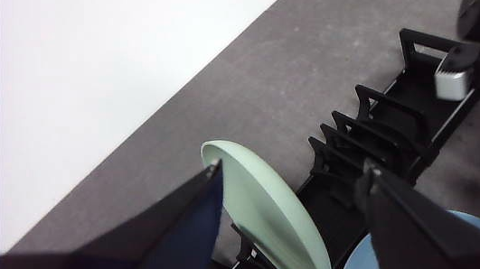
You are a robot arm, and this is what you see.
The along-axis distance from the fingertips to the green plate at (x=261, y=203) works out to 29 cm.
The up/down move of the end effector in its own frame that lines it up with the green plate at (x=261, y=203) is 22 cm down.
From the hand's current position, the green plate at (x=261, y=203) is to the left.
